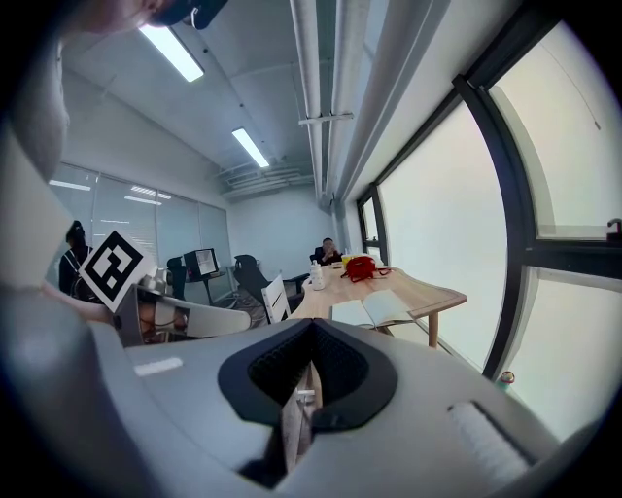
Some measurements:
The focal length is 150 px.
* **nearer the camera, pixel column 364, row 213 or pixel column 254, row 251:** pixel column 364, row 213
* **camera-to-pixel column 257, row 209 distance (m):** 3.98
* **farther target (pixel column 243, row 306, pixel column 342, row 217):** pixel column 342, row 217
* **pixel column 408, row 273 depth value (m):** 1.47
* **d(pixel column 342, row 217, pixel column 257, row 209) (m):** 2.43
